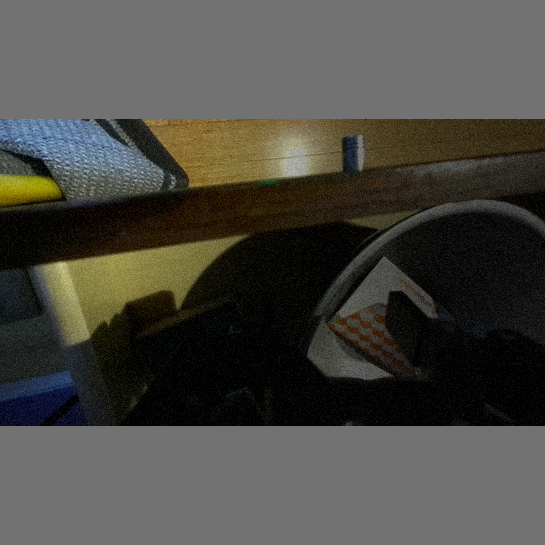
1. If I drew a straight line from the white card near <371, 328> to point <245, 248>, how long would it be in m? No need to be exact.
Straight line: 0.11 meters.
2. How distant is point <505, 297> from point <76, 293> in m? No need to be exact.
0.27 meters
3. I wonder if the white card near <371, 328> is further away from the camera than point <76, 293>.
Yes.
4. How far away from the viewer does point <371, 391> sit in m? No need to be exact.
Depth: 0.09 meters.
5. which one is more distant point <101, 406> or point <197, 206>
My answer is point <101, 406>.
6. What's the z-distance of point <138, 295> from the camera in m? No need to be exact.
It's 0.20 meters away.
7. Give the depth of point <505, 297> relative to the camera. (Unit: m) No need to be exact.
That's 0.23 meters.
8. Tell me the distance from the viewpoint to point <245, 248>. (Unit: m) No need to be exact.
That's 0.21 meters.
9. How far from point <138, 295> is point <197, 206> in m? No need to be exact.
My estimate is 0.13 meters.
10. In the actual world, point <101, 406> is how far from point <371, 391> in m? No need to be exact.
Estimated: 0.12 meters.
